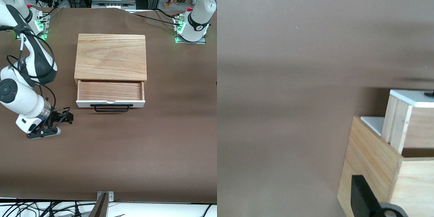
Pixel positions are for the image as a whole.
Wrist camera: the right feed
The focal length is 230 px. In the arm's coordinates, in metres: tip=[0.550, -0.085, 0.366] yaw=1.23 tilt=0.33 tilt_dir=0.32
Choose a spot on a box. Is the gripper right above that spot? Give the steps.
Box: pixel (371, 176)
Spot straight below the gripper: (258, 64)
Offset right in the picture ≈ 0.217 m
Offset up in the picture ≈ -0.228 m
Picture right, in the arm's axes = (cos(yaw), sin(yaw)) = (cos(1.23), sin(1.23)) = (0.334, 0.942)
Picture up, in the arm's axes = (-sin(yaw), cos(yaw)) = (-0.942, 0.334)
Move = offset right · picture right + offset up · picture up = 0.217 · (0.334, 0.942) + (-0.228) · (-0.942, 0.334) = (0.287, 0.128) m
New position = tip + move = (0.550, -0.085) + (0.287, 0.128) = (0.837, 0.043) m
Length of the move = √(0.287² + 0.128²) = 0.314 m
Lined up (within 0.02 m)? 0.314 ≥ 0.02, so no
